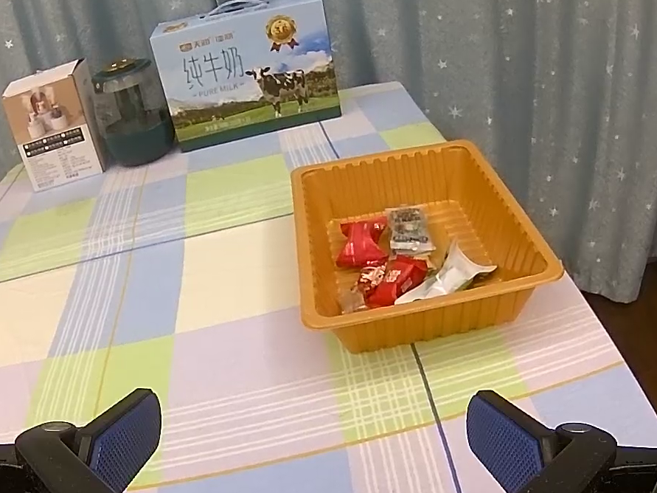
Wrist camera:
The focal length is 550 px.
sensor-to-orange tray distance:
0.511 m.
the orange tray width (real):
0.216 m.
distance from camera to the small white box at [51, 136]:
0.828 m.
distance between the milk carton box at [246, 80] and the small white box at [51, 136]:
0.339 m.
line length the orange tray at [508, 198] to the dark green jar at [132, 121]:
0.616 m.
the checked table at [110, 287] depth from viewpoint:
0.617 m.
